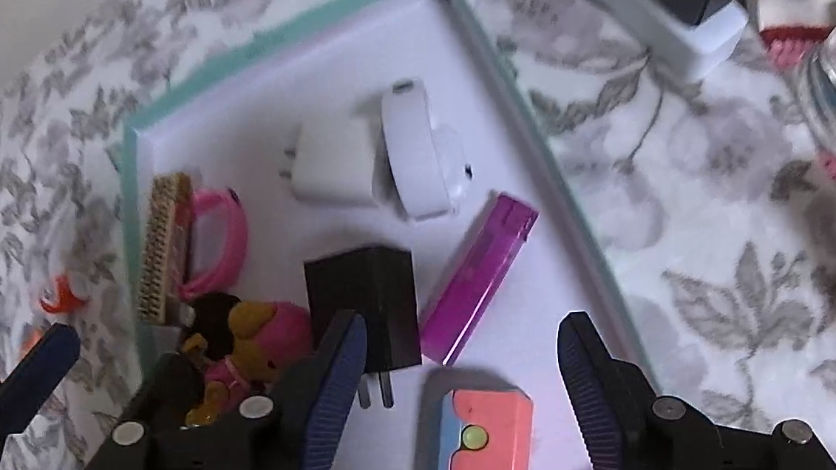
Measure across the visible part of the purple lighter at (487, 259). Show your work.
True size ~ 7.9 cm
Edge pixels: (430, 358), (521, 201)
Apparent size = sqrt((521 - 430)**2 + (358 - 201)**2) = 181 px
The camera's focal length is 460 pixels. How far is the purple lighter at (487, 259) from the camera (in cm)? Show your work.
Depth = focal length * true size / apparent size = 460 * 7.9 / 181 = 20.1 cm
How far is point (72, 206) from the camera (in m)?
0.268
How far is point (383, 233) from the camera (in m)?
0.216
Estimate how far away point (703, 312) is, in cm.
18.2
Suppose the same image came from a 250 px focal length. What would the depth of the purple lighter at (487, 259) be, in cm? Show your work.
Depth = focal length * true size / apparent size = 250 * 7.9 / 181 = 10.9 cm
